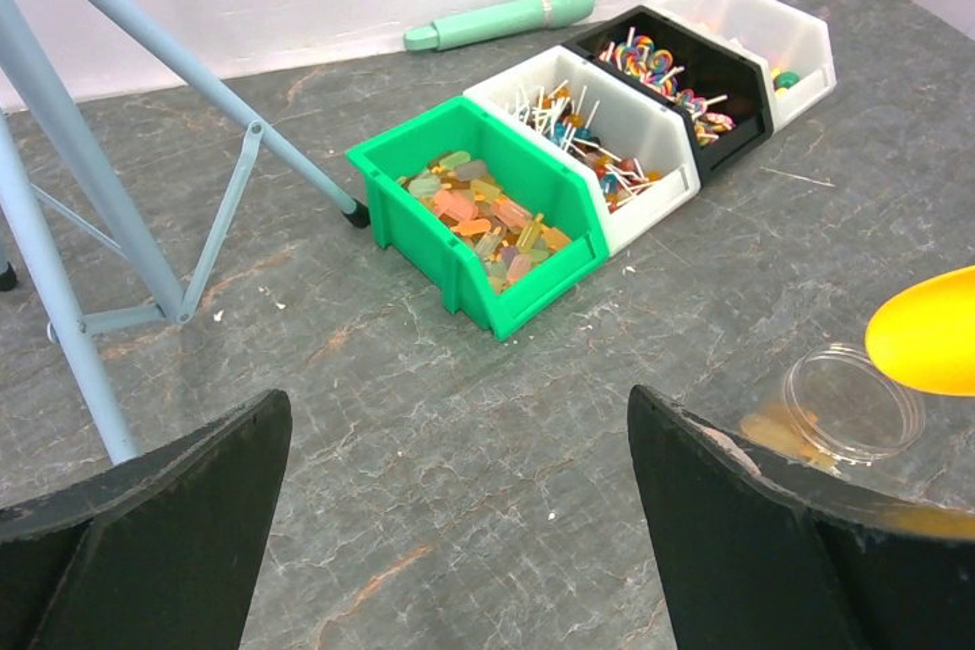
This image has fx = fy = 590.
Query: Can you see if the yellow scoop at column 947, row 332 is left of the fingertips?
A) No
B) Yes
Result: A)
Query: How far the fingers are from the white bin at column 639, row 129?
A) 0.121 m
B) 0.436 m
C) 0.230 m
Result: B)
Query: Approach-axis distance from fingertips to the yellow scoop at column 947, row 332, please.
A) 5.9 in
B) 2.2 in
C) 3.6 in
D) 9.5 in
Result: C)
